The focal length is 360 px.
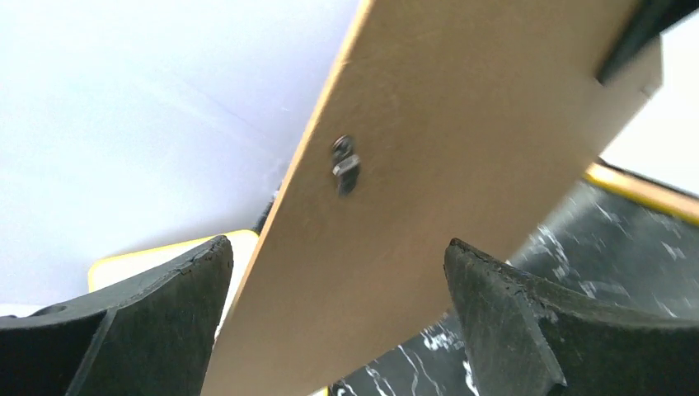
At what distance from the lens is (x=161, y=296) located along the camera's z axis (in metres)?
0.091

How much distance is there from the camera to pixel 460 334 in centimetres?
46.8

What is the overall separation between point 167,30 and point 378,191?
0.497 m

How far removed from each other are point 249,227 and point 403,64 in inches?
26.96

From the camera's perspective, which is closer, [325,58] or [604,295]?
[604,295]

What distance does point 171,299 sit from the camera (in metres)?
0.096

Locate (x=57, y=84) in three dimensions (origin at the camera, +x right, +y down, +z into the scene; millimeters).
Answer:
(-360, -147, 443)

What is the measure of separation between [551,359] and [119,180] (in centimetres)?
61.5

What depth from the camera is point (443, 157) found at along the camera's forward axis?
0.156m

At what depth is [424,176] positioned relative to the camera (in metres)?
0.157

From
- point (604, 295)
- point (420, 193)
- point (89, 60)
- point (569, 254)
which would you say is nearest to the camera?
point (420, 193)

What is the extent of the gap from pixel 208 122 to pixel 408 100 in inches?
21.43

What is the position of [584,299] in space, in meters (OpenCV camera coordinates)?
(0.058, 0.023, 0.084)

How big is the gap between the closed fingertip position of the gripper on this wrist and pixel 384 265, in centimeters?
5.1

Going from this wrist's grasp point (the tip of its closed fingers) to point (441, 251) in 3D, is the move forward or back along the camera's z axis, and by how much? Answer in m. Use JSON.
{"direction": "forward", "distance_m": 0.074}

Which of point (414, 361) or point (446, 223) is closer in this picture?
point (446, 223)

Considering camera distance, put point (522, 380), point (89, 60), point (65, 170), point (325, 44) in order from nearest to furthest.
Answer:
point (522, 380) < point (89, 60) < point (65, 170) < point (325, 44)

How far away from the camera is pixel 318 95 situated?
0.710 metres

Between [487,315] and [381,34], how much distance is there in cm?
8.7

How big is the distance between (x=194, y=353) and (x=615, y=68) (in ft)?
0.778

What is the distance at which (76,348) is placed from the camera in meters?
0.062

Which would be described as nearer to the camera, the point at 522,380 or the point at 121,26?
the point at 522,380

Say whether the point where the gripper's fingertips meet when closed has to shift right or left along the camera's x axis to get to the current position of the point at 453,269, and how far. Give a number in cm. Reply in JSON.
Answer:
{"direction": "right", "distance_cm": 4.5}

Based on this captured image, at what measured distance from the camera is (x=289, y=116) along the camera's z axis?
692mm

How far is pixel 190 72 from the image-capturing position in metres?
0.540

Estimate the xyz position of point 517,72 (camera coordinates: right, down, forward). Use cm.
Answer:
(7.3, -5.4, 14.7)

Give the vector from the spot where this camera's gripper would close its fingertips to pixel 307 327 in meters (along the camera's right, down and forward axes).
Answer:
(-0.016, 0.048, 0.036)
